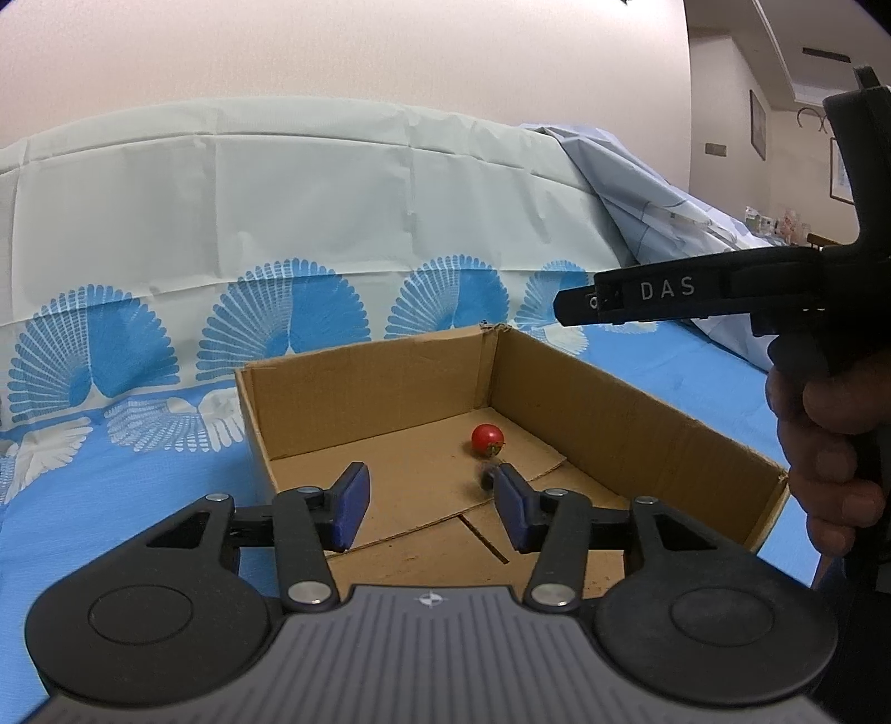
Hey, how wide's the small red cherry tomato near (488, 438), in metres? 0.035
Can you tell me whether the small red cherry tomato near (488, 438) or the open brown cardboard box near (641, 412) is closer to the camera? open brown cardboard box
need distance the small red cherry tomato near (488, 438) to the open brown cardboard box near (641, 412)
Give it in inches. 5.8
